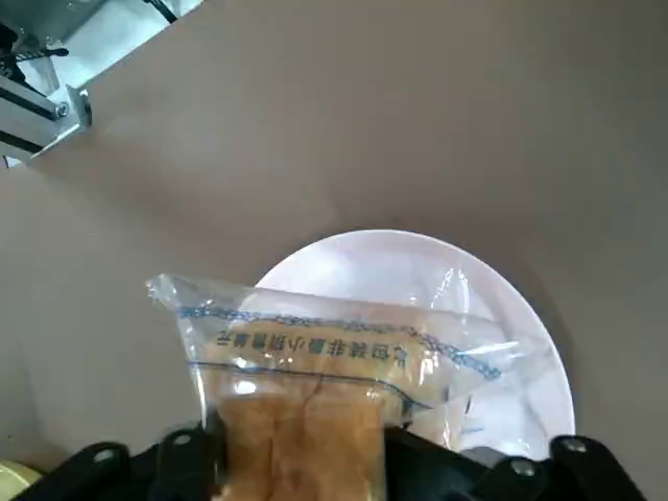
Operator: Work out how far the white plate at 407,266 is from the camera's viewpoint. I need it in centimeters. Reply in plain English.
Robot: The white plate at 407,266 lies at roughly 21.2 cm from the camera.
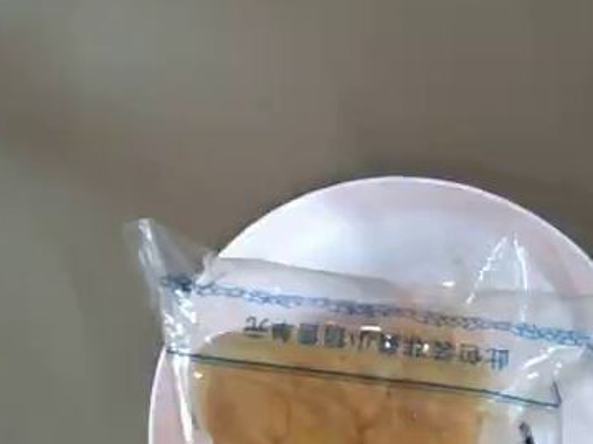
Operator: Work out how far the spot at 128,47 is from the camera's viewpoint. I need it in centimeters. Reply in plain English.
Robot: The spot at 128,47 lies at roughly 28.7 cm from the camera.
